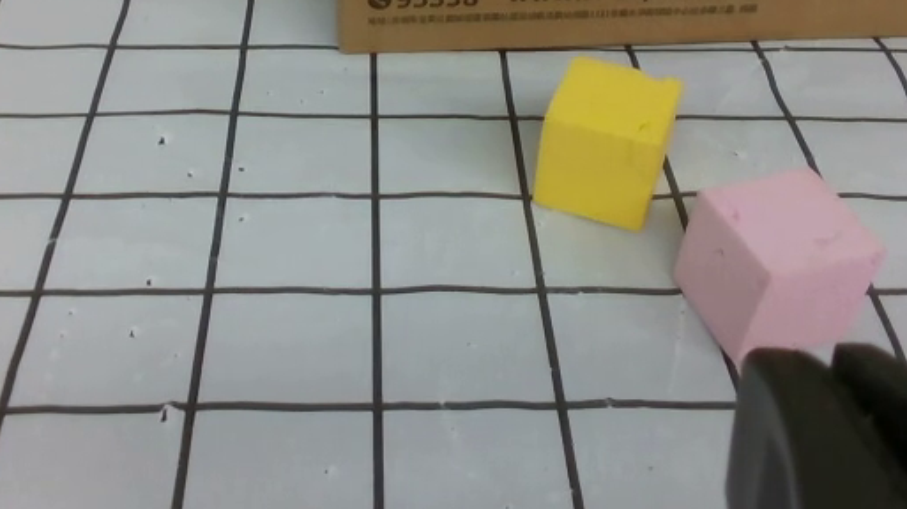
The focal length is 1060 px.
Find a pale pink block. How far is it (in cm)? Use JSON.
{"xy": [780, 264], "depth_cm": 27.8}
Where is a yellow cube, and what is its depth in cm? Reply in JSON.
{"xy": [610, 119], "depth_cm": 32.2}
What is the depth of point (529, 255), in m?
0.33
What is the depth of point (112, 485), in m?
0.27
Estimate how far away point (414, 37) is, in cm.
39.9
